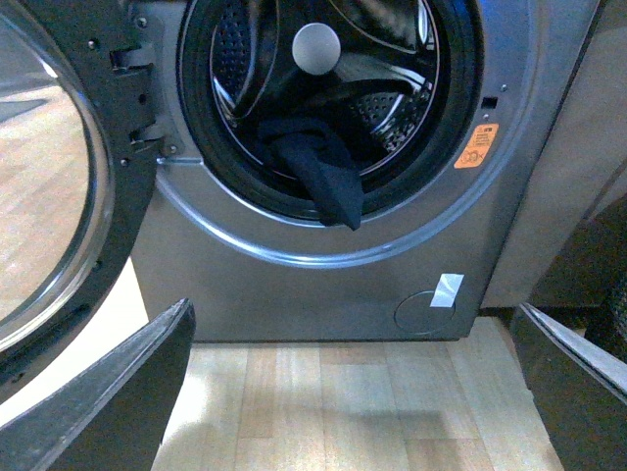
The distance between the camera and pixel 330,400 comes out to 687 mm.
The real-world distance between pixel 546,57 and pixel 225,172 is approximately 430 mm.
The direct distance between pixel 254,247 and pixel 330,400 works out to 305 mm.
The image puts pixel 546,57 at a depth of 458 mm.
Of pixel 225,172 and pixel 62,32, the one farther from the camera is pixel 225,172.
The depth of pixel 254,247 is 621 mm.
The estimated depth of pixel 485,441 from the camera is 640 mm.
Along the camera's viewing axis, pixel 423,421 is 663 mm out.
